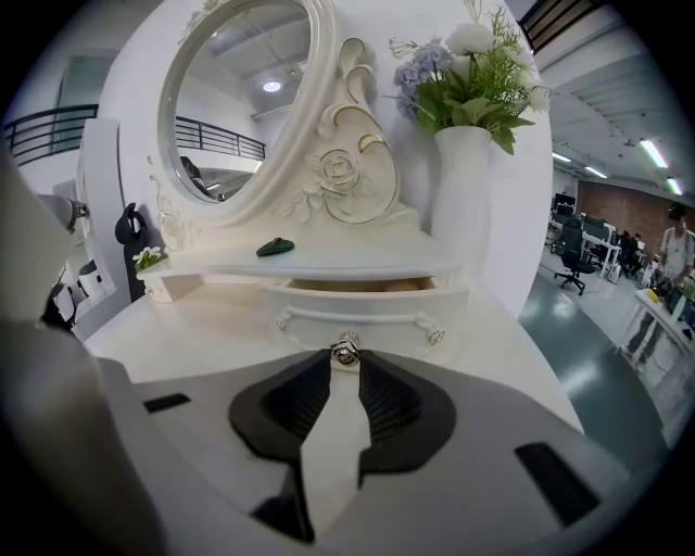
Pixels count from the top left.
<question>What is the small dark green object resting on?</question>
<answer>It is resting on the white shelf on top of the drawer, below the mirror.</answer>
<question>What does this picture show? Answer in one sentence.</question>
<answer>A gripper is reaching toward the ornate knob on a small drawer of a white dressing table, with an office space in the background.</answer>
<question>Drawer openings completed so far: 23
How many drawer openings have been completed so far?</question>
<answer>23 drawer openings</answer>
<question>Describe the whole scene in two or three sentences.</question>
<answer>A white vanity with an oval mirror and carved floral decoration stands in front of a gripper with black fingers. Beside the mirror is a vase of white and bluish-purple flowers. To the right, a large room holds desks, office chairs and a few people under bright ceiling lights.</answer>
<question>Which is the more faraway one, point (282, 389) or the white vase at (463, 189)?</question>
<answer>the white vase at (463, 189)</answer>
<question>I'd like the distance from the camera to point (312, 177). [centimeters]</question>
<answer>23.4 cm</answer>
<question>At what distance from the camera does point (470, 226) appear? [centimeters]</question>
<answer>18.4 cm</answer>
